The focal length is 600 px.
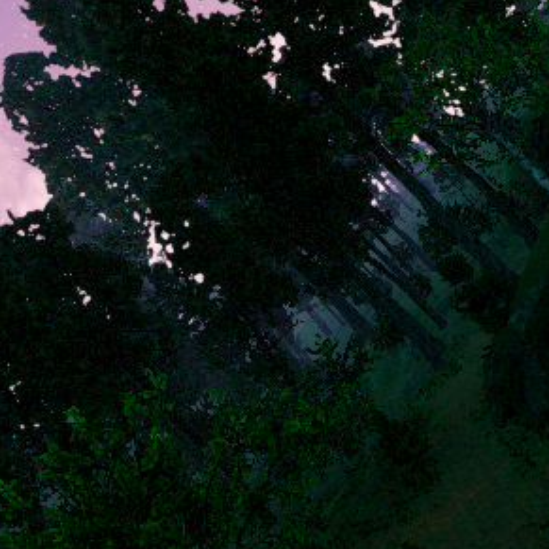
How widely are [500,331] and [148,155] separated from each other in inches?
2523

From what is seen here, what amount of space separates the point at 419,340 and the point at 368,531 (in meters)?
14.5

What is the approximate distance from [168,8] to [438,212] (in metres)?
24.8

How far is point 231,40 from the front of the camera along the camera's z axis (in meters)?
41.1

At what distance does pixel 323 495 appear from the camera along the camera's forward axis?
38476mm

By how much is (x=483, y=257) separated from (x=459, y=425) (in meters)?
12.4

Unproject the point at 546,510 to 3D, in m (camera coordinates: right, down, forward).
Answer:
(8.07, 6.91, 17.23)

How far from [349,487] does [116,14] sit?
34.7 m

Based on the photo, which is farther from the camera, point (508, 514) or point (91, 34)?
point (91, 34)

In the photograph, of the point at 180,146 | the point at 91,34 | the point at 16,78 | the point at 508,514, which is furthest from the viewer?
the point at 16,78

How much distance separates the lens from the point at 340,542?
27.3 m

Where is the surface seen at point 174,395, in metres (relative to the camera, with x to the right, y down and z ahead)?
(-10.18, 12.86, 68.71)

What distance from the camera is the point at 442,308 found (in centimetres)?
5367

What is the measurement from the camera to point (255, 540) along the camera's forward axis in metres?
43.8

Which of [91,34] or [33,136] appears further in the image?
[33,136]

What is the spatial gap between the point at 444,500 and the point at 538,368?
619 cm

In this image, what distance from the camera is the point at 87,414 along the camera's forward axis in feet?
79.2

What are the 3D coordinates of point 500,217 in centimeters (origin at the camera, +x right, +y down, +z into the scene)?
(2394, -598, 6019)

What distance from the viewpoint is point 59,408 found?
46.6 m

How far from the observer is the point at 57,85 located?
3226 inches

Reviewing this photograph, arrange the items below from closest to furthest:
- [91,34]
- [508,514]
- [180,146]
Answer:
[508,514], [91,34], [180,146]

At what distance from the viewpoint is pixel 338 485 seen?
36999 mm
